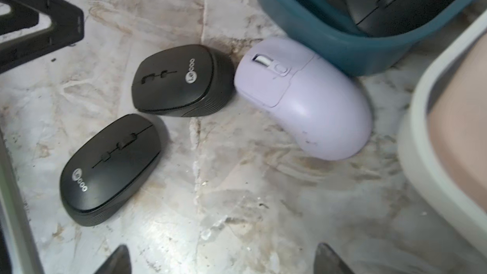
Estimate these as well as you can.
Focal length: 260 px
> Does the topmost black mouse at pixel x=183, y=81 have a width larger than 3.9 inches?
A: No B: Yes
A: No
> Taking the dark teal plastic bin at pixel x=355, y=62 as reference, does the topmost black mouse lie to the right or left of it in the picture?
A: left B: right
A: left
